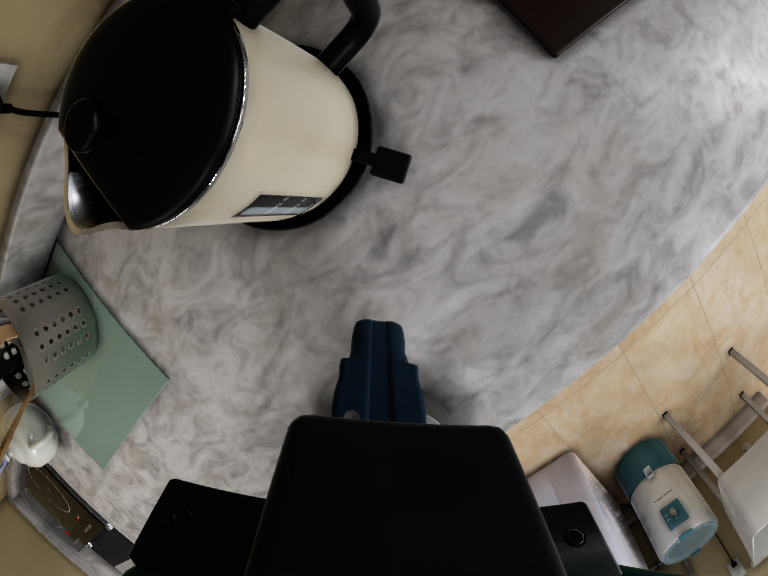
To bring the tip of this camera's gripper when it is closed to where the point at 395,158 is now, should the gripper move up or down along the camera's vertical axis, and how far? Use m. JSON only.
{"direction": "up", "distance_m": 0.129}

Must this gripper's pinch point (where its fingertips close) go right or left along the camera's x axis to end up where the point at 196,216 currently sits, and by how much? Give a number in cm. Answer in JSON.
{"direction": "left", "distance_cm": 8.8}

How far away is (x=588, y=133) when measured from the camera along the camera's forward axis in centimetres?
30.4

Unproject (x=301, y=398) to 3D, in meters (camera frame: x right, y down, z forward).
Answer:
(-0.098, 0.131, 0.417)

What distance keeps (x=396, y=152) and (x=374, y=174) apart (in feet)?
0.09

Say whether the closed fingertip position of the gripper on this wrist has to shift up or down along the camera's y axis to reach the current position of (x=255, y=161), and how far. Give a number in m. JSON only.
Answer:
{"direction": "up", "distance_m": 0.081}

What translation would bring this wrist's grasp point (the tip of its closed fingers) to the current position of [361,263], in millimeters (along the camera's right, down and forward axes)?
(-19, -47, 195)

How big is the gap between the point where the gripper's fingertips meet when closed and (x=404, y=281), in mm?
201

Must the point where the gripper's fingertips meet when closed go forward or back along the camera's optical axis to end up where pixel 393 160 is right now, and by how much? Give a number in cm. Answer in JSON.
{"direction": "forward", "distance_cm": 12.5}

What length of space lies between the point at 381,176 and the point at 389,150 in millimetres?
23

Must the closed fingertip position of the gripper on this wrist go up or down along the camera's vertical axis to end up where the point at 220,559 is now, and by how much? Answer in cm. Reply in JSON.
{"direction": "down", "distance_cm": 1.8}

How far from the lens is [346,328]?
38.5 cm

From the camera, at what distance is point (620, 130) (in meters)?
0.30

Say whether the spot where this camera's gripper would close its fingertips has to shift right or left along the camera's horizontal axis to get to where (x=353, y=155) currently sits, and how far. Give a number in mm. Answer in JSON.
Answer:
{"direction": "left", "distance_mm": 22}

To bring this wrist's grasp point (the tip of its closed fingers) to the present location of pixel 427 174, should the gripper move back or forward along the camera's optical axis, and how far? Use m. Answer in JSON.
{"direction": "forward", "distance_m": 0.165}

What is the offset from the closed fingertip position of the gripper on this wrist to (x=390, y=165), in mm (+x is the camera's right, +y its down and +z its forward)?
(8, -124, 126)

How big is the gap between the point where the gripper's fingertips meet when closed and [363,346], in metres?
0.03

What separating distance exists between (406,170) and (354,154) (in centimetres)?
4.5

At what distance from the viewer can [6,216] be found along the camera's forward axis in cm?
27.8

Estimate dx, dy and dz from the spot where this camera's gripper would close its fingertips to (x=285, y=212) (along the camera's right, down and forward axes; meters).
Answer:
(-0.070, -0.078, 0.096)
